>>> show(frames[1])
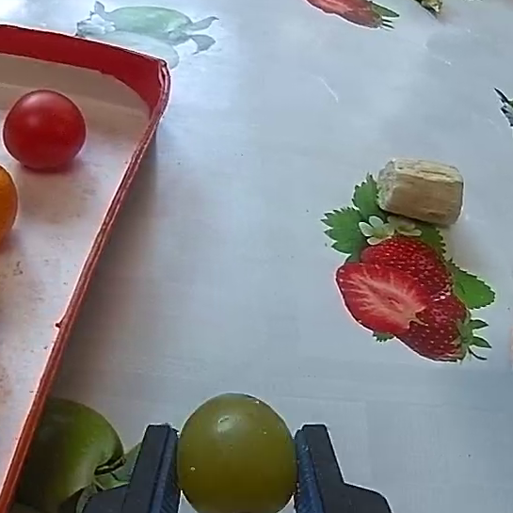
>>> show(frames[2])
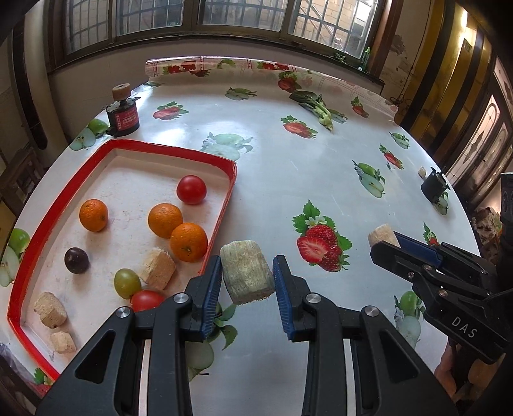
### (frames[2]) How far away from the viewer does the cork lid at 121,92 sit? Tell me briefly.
Its depth is about 234 mm.

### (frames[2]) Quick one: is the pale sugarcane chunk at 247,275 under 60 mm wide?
yes

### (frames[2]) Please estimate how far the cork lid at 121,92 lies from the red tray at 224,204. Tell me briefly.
About 266 mm, straight-line.

